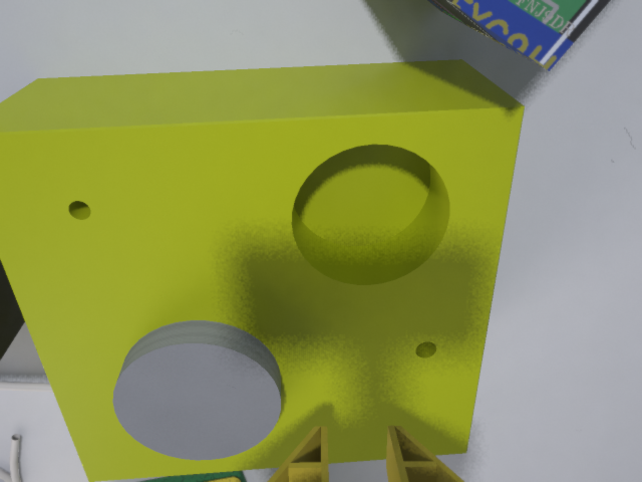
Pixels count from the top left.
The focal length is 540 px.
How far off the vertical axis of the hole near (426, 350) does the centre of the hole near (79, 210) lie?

roughly 4.2 inches

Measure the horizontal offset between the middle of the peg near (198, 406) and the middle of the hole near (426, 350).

roughly 2.8 inches

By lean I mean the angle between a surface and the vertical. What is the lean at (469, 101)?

roughly 0 degrees

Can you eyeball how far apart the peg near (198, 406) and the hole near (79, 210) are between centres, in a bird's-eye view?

roughly 2.6 inches

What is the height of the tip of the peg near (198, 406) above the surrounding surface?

roughly 0.4 inches

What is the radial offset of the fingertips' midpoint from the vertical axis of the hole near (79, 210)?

roughly 3.5 inches

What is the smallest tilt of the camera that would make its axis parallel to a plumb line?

roughly 31 degrees

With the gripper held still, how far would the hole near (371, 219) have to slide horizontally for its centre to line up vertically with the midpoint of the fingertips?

roughly 2.0 inches

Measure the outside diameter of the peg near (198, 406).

roughly 1.9 inches

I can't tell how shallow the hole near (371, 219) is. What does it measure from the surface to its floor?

roughly 0.8 inches

